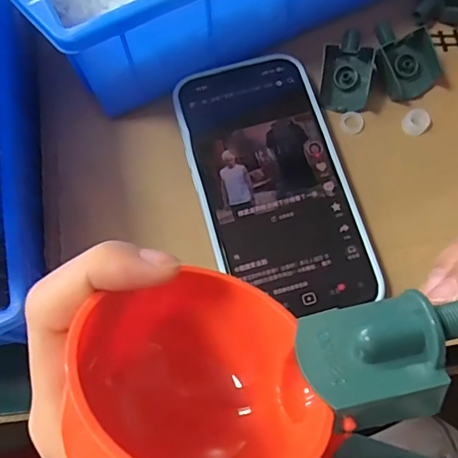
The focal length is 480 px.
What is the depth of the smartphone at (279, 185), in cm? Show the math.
Edge pixels: (231, 65), (314, 313)
Physical size parallel to the image plane ≈ 13.6 cm
Apparent size = √((314 − 231)² + (313 − 65)²) = 262 px
Depth = focal length × physical size ÷ apparent size = 480 × 13.6 ÷ 262 = 24.9 cm
